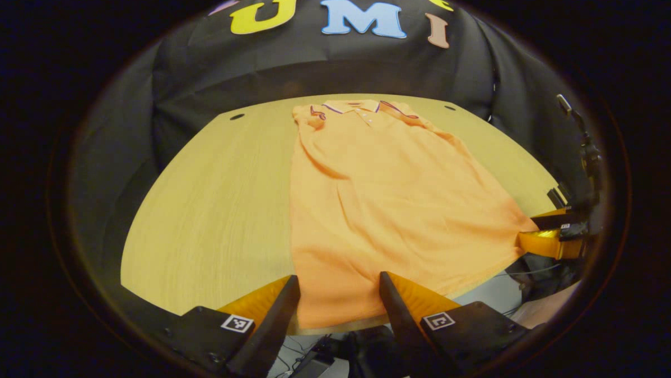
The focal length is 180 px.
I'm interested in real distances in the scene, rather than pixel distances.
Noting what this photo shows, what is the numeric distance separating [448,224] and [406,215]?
2.12 inches

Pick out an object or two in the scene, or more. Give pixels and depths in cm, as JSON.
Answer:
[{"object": "yellow wooden table", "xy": [204, 205], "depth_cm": 21.8}, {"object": "orange shirt", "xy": [383, 194], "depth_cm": 21.5}]

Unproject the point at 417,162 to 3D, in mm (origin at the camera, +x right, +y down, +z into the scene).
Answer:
(134, -51, 269)

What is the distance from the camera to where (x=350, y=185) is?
229 millimetres

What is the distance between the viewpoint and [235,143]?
0.365m

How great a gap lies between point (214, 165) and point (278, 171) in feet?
0.519

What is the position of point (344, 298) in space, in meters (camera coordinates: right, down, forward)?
(0.007, 0.105, 0.126)

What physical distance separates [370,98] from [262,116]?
0.402 m

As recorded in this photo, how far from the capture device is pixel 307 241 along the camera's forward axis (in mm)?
169

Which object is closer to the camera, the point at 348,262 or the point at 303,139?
the point at 348,262

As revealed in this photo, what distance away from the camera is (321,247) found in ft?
0.534

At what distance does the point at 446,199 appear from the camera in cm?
20.4

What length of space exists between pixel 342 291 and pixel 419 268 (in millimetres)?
77

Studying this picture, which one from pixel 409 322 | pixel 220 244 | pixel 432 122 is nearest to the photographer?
pixel 409 322

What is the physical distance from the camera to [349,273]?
143 mm

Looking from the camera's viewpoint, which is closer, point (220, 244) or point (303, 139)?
point (220, 244)

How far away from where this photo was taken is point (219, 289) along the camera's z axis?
128mm

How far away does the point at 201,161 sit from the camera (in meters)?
0.319
